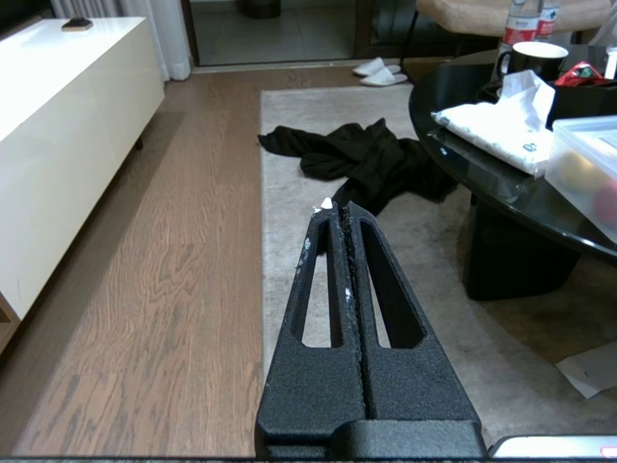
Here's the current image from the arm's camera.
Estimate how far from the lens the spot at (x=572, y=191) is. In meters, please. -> 0.559 meters.
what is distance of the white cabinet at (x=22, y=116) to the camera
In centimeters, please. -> 81.2 centimeters.
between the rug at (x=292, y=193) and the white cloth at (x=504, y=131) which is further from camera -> The rug.
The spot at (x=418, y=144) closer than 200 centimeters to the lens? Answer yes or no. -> Yes.
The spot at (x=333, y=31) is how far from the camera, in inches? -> 113.3 inches.
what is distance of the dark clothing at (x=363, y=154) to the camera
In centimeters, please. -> 135.6 centimeters.
